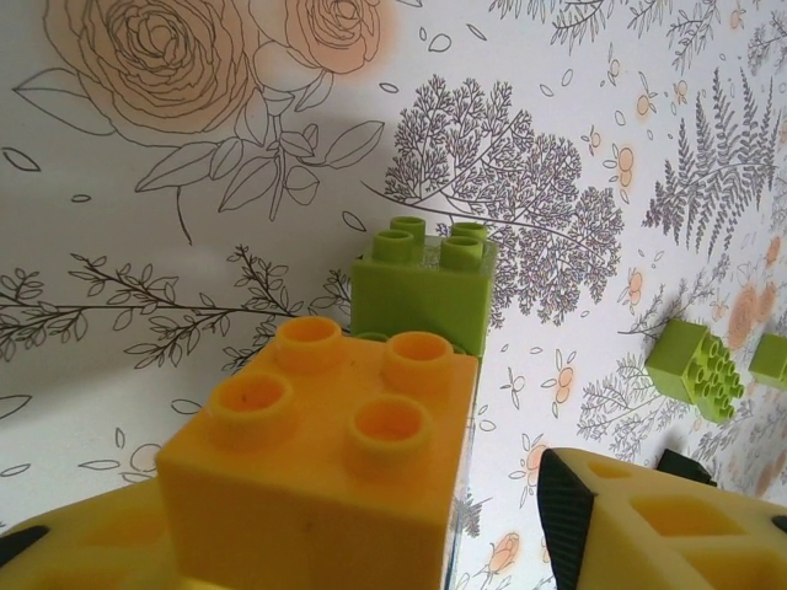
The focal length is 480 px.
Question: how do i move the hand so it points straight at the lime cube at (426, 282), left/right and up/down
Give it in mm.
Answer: Right by 4 mm; up by 31 mm

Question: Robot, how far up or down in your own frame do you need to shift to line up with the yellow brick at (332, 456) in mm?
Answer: Up by 32 mm

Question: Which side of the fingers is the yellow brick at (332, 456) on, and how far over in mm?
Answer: Left by 9 mm

